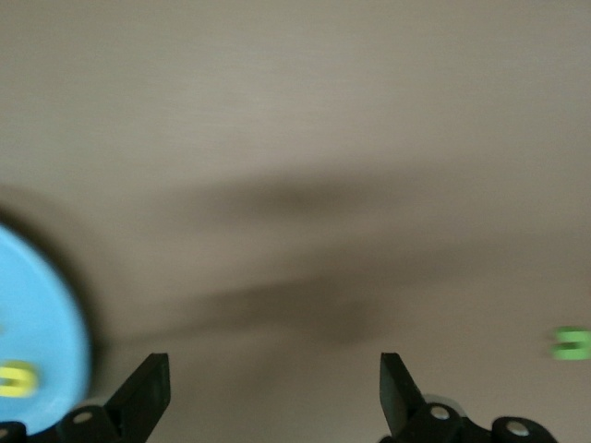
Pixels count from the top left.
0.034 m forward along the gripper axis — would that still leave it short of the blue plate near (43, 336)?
yep
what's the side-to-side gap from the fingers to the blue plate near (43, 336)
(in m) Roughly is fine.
left 0.16
